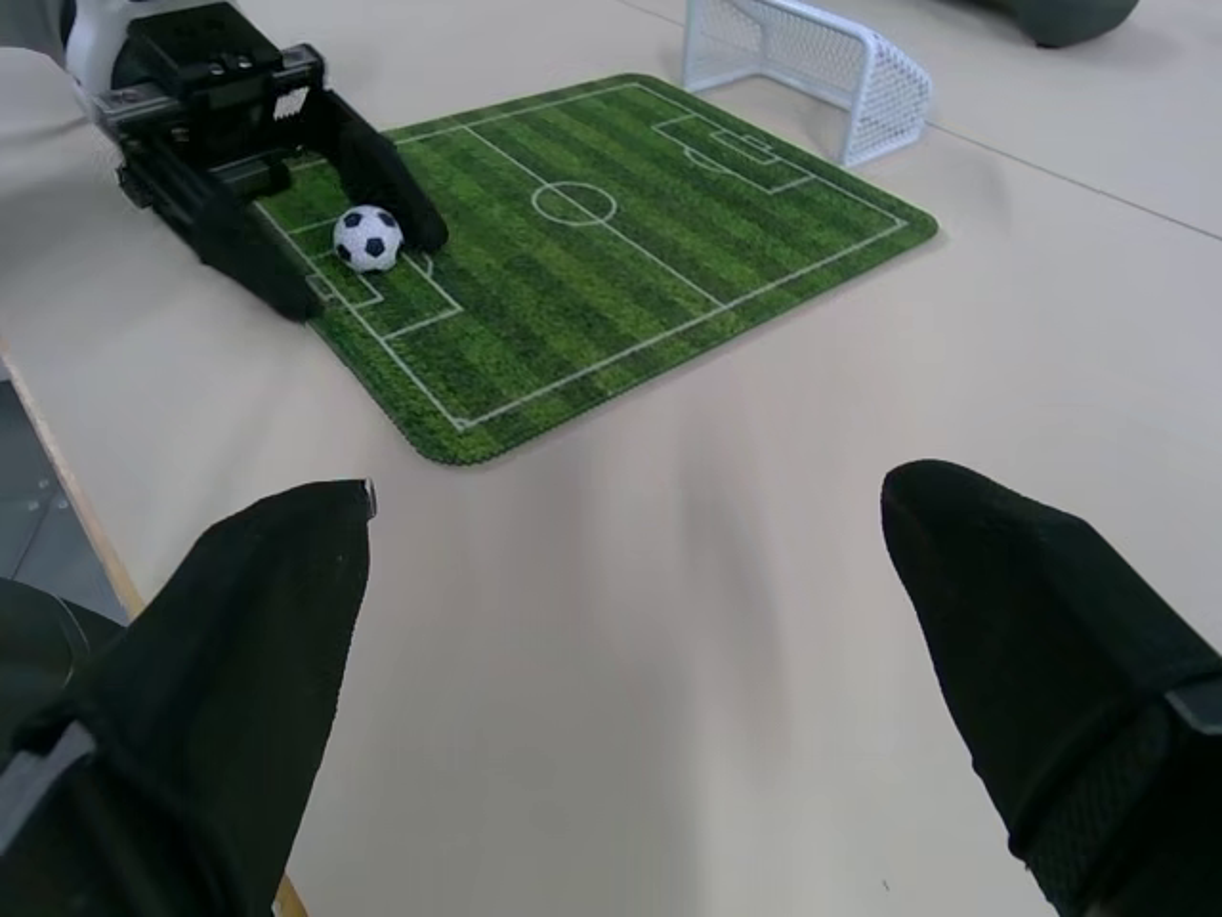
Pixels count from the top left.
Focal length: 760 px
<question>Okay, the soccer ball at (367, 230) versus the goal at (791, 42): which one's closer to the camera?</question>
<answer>the soccer ball</answer>
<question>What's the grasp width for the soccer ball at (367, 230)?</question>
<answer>2.2 centimetres</answer>
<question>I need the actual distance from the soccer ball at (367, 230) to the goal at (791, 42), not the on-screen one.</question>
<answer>25.6 centimetres</answer>
